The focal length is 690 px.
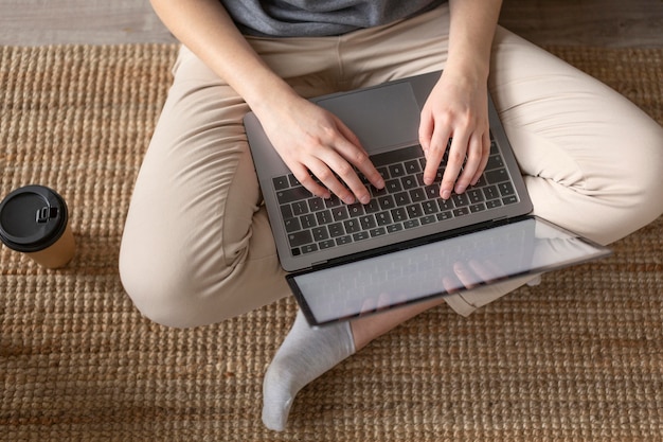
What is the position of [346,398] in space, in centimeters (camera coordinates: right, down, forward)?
(2, 28, 108)

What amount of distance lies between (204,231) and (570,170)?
0.47 metres

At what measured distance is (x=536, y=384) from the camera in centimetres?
109

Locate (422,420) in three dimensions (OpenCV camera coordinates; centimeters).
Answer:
(14, 31, 107)

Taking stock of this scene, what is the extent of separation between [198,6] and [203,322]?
42 cm

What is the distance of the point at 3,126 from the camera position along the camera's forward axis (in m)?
1.20

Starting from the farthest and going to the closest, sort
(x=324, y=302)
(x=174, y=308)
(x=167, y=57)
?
(x=167, y=57) > (x=174, y=308) > (x=324, y=302)

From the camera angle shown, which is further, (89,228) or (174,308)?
(89,228)

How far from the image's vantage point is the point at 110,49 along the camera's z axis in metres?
1.26

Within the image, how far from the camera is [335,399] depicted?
42.4 inches

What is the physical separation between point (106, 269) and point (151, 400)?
0.23 m

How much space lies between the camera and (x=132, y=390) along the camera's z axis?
1066 mm

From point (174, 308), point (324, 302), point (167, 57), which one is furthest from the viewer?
point (167, 57)

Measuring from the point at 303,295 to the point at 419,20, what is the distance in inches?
17.6

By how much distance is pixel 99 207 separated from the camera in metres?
1.16

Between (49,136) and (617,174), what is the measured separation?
92cm

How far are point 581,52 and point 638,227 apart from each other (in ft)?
1.61

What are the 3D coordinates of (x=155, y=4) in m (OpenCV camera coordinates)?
(-0.24, -0.29, 0.93)

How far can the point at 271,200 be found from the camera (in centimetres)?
87

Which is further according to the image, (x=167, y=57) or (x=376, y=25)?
(x=167, y=57)

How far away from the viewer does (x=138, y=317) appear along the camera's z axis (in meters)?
1.10

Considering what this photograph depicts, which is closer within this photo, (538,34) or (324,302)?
(324,302)

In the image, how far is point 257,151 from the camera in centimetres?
90
